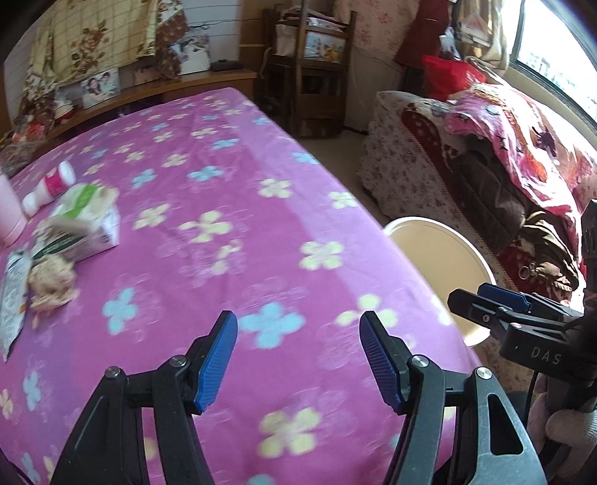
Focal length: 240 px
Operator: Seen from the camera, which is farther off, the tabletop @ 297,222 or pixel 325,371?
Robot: The tabletop @ 297,222.
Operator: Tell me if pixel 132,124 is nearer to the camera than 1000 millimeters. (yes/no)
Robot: Yes.
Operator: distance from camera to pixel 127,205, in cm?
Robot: About 23.1 centimeters.
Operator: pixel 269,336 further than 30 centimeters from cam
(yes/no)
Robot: No.
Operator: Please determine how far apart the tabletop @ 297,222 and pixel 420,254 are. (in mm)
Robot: About 353 millimeters.
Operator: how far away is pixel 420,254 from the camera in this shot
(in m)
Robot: About 0.466 meters.
